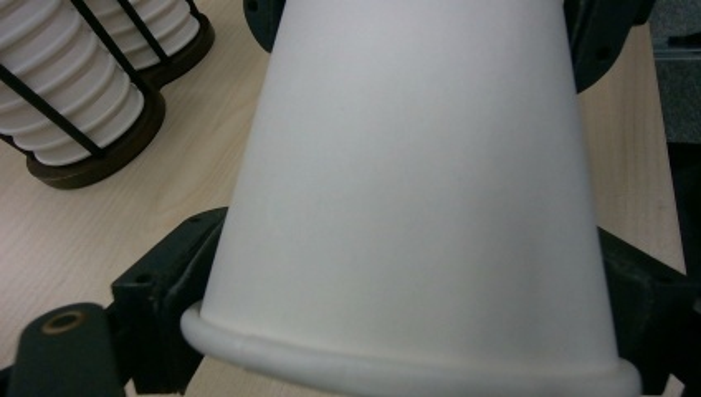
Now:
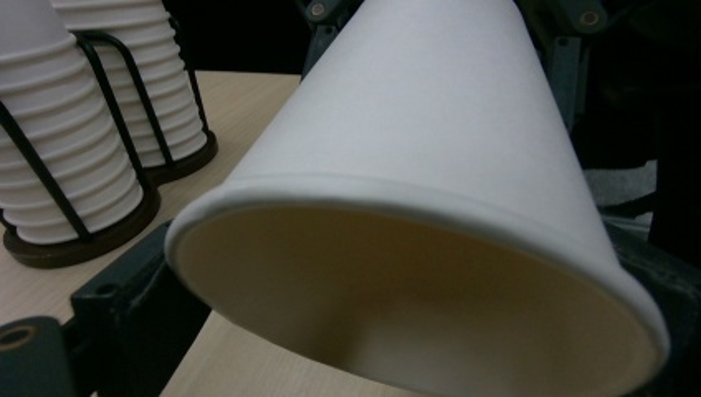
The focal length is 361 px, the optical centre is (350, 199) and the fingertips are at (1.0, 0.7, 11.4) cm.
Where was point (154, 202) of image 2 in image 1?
[158, 106]
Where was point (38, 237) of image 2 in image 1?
[55, 159]
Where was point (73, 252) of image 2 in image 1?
[92, 169]
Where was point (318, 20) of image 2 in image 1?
out of view
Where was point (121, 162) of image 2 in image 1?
[107, 66]
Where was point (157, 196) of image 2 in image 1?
[160, 99]
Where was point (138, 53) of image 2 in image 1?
out of view
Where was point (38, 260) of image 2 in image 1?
[63, 181]
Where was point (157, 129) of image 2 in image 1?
[139, 22]
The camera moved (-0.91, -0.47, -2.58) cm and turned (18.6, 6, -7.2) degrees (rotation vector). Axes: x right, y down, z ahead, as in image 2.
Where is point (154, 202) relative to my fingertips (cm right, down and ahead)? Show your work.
Same point in image 1: (158, 106)
Lens distortion: small
Without the rotation = (158, 106) rotated by (-18.6, -6, 7.2) degrees = (122, 197)
Disparity in x = 122 - 154 = -32 px
Pixels from centre = 122 - 350 = -228 px
Depth = (focal length * move right - pixels from centre * move ahead) / disparity = (361 * (-0.91) - (-228) * (-2.58)) / (-32) = (-328.51 - 588.24) / (-32) = -916.75 / (-32) = 28.6 cm
Right of the camera ~ -15.7 cm
Down from the camera ~ 0.3 cm
From the fingertips = (right, down, depth) - fingertips = (-15.7, 0.3, 28.6) - (1.0, 0.7, 11.4) = (-16.7, -0.4, 17.2) cm
If I closed now, would that point be between the fingertips? no
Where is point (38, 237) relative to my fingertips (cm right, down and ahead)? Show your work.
Same point in image 1: (55, 159)
Lens distortion: small
Without the rotation = (55, 159) rotated by (-18.6, -6, 7.2) degrees = (-13, 236)
Disparity in x = -13 - 38 = -51 px
Pixels from centre = -13 - 350 = -363 px
Depth = (focal length * move right - pixels from centre * move ahead) / disparity = (361 * (-0.91) - (-363) * (-2.58)) / (-51) = (-328.51 - 936.54) / (-51) = -1265.05 / (-51) = 24.8 cm
Right of the camera ~ -21.7 cm
Down from the camera ~ 2.7 cm
From the fingertips = (right, down, depth) - fingertips = (-21.7, 2.7, 24.8) - (1.0, 0.7, 11.4) = (-22.7, 2.0, 13.4) cm
If I closed now, would that point be between the fingertips? no
